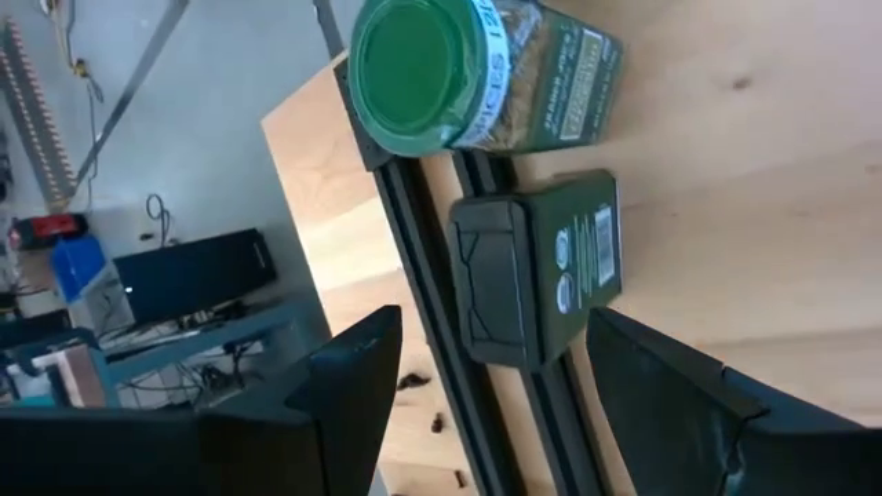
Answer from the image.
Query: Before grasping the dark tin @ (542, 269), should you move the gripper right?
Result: yes
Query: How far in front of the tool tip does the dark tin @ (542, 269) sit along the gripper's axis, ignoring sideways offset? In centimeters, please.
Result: 3.4 cm
